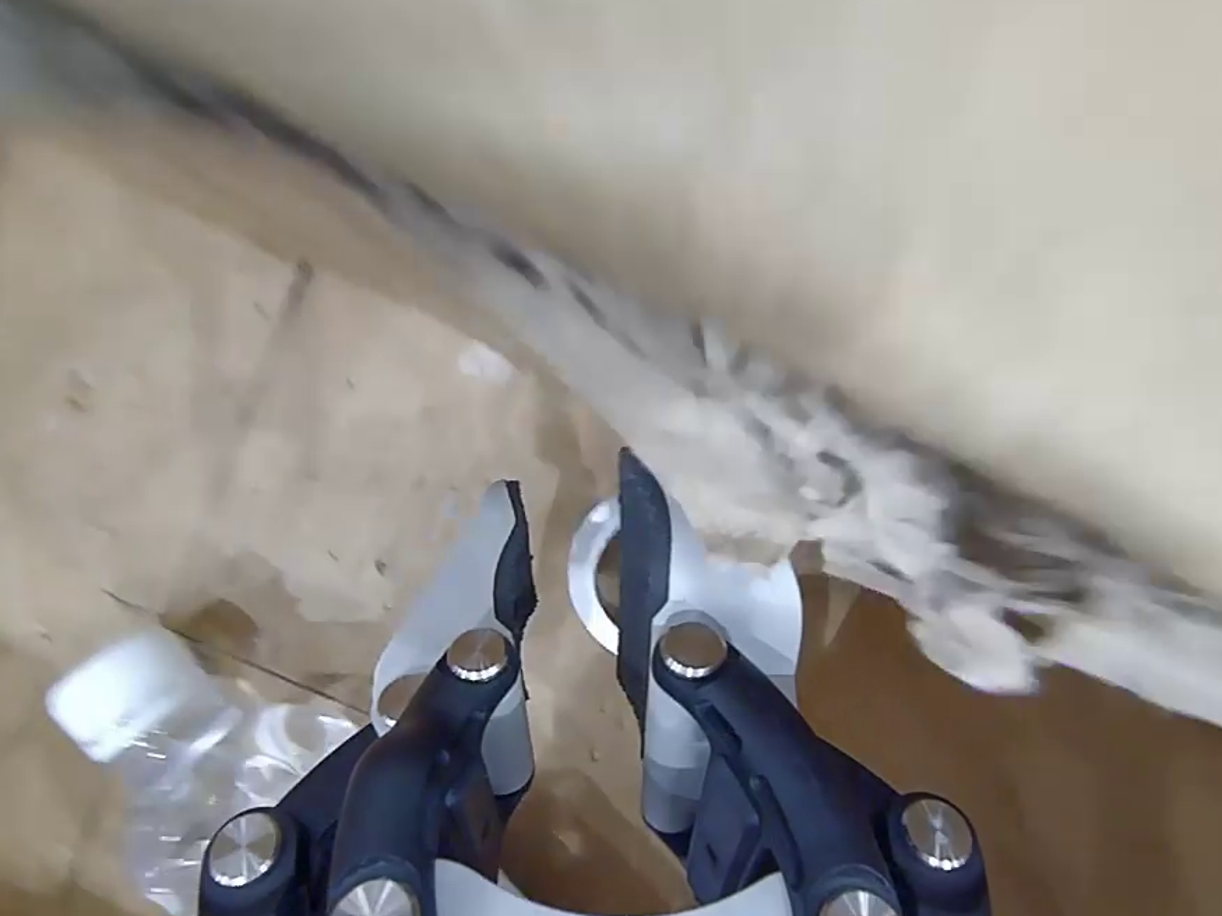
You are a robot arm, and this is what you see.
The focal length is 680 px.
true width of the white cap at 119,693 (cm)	2.2
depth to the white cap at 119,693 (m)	0.153
